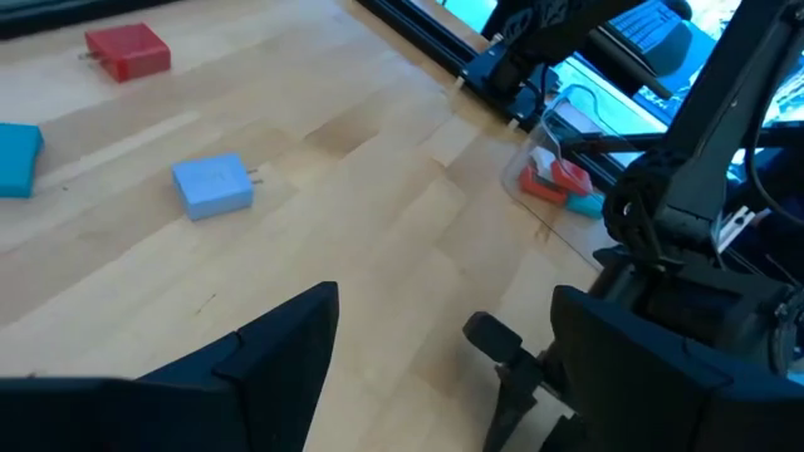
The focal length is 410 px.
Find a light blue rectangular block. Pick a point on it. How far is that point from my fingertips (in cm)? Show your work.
Where the fingertips would meet: at (443, 301), depth ≈ 11.0 cm
Light blue rectangular block: at (210, 180), depth ≈ 35.0 cm
Forward = object depth − fingertip depth = 35.0 − 11.0 = 24.0 cm
Right of the fingertips ≈ -17.9 cm
Down from the fingertips ≈ -6.2 cm
Total distance = √(forward² + right² + down²) = √(24.0² + (-17.9)² + (-6.2)²) = 30.6 cm
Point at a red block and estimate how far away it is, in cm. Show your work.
Position in the image: (127, 48)
Edges: (124, 25), (133, 79)
Size in pixels = √((133 − 124)² + (79 − 25)²) = 55 px
Real size ≈ 5.5 cm
Depth = focal length × real size ÷ size in pixels = 410 × 5.5 ÷ 55 = 41.0 cm
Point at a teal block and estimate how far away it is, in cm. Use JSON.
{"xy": [20, 137], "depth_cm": 31.8}
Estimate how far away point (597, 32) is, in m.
0.82
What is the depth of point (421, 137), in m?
0.54
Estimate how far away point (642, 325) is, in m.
0.08
